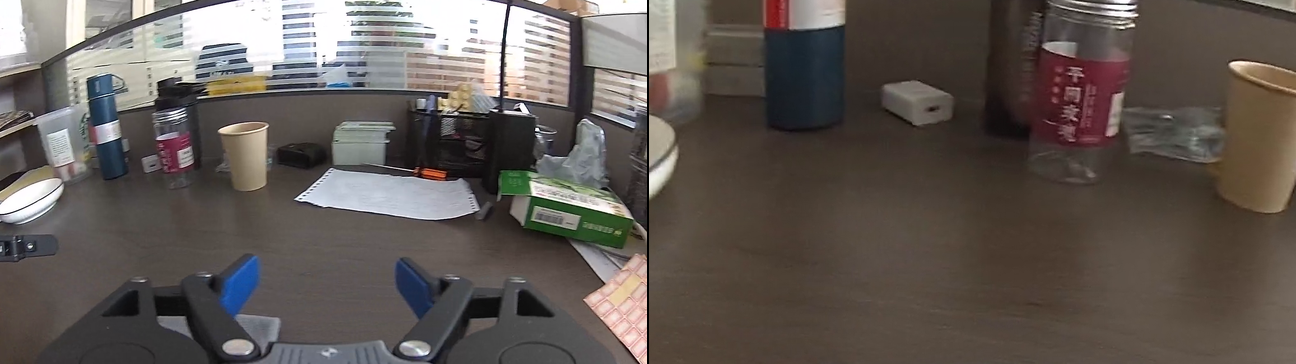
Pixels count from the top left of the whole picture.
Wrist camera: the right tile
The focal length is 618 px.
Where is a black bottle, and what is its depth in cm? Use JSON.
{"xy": [1028, 14], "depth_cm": 43.8}
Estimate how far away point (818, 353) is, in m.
0.241
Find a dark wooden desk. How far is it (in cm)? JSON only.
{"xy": [1056, 278], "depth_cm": 31.8}
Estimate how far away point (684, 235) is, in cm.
30.4
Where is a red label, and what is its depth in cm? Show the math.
Pixel: (1081, 85)
Endpoints: (1033, 94), (1121, 107)
Size in the image = sqrt((1121 - 1033)^2 + (107 - 94)^2) = 89 px
True size: about 6.0 cm
Distance = focal length * true size / size in the image = 618 * 6.0 / 89 = 41.7 cm
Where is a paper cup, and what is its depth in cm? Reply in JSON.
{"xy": [1270, 134], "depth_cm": 39.6}
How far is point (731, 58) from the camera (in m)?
0.501
